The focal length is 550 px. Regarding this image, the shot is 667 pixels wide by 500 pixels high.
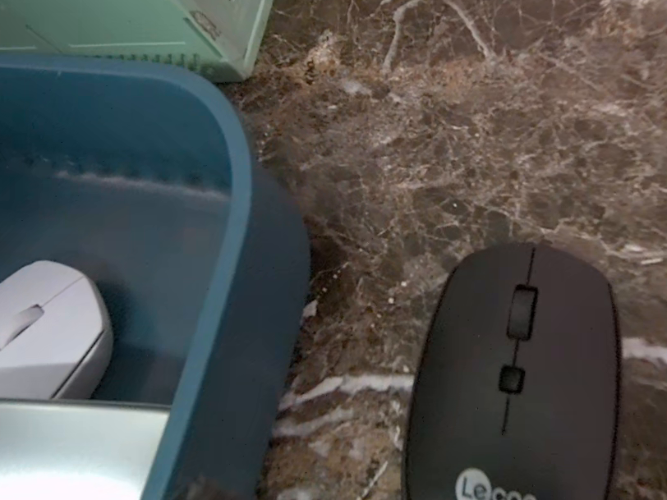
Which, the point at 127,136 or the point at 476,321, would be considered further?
the point at 127,136

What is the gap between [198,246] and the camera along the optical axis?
23.6 centimetres

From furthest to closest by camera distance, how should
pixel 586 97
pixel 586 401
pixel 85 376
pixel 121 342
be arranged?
pixel 121 342, pixel 85 376, pixel 586 97, pixel 586 401

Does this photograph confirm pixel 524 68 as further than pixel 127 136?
No

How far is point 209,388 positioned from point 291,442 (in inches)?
2.55

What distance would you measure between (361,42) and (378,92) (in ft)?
0.087

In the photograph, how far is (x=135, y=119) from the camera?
21.1 cm

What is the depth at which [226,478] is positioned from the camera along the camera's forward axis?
16.3 centimetres

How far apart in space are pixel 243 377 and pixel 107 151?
0.444 ft

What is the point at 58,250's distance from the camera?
26.5 cm

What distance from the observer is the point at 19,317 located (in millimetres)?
224

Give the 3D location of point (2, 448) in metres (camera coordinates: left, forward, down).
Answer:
(0.093, 0.189, 0.053)

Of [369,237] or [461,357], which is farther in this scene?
[369,237]

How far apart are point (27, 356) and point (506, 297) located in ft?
0.539

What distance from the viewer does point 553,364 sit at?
5.69 inches

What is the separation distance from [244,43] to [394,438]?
0.545 feet

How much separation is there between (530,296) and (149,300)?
5.95 inches

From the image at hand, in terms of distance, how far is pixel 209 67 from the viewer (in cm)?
25.0

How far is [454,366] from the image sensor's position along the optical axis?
0.155m

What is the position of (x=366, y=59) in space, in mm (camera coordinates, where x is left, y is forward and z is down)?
(-15, 232, -76)

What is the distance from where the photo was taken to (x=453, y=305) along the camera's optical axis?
0.165 metres

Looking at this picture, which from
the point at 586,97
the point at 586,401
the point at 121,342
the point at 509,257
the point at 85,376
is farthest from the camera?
the point at 121,342

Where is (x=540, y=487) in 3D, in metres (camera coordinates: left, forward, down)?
(-0.052, 0.134, 0.054)
